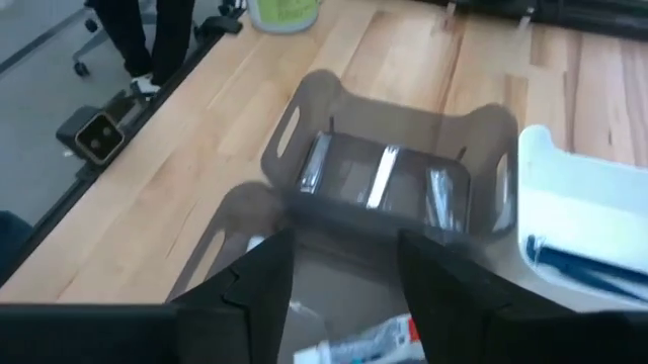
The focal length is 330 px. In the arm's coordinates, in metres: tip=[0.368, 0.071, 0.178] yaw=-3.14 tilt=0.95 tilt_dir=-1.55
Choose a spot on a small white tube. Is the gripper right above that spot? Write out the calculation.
Small white tube: at (361, 341)
Going straight down, the gripper lands at: (338, 336)
Gap right in the picture ≈ 0.017 m
Gap up in the picture ≈ -0.007 m
Picture right, in the arm's axes = (cos(yaw), sin(yaw)) = (cos(-3.14), sin(-3.14)) = (-1.000, -0.002)
Picture up, in the arm's axes = (-sin(yaw), cos(yaw)) = (0.002, -1.000)
Move = gap right * picture right + gap up * picture up = 0.017 * (-1.000, -0.002) + (-0.007) * (0.002, -1.000) = (-0.017, 0.007) m
New position = tip + move = (0.368, 0.071) + (-0.017, 0.007) = (0.351, 0.078) m
Length of the move = sqrt((-0.017)^2 + 0.007^2) = 0.018 m
Lined up (within 0.02 m)? 0.018 < 0.02, so yes
